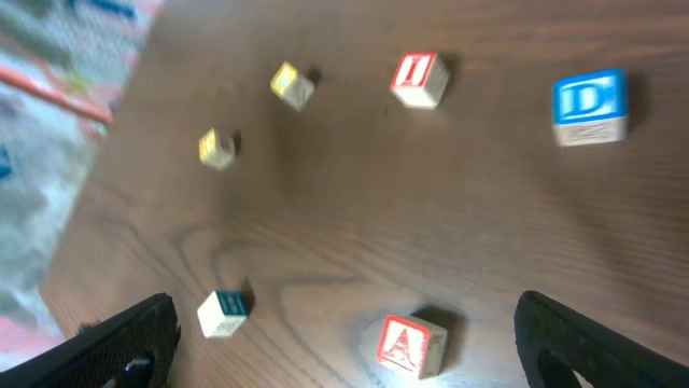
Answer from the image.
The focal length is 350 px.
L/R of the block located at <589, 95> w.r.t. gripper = right
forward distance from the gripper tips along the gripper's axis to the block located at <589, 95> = 5 inches
